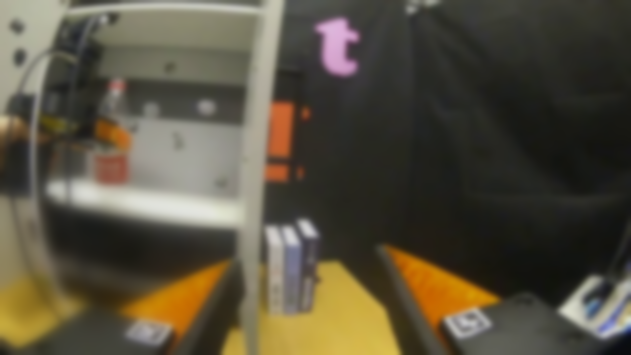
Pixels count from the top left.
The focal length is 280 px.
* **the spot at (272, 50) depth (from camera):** 227 mm
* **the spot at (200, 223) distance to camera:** 462 mm
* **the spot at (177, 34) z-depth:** 548 mm
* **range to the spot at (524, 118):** 753 mm
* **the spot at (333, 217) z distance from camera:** 1063 mm
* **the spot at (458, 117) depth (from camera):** 980 mm
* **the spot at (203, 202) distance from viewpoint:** 610 mm
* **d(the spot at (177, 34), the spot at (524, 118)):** 1136 mm
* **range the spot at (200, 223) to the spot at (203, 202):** 162 mm
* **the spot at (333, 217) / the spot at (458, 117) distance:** 671 mm
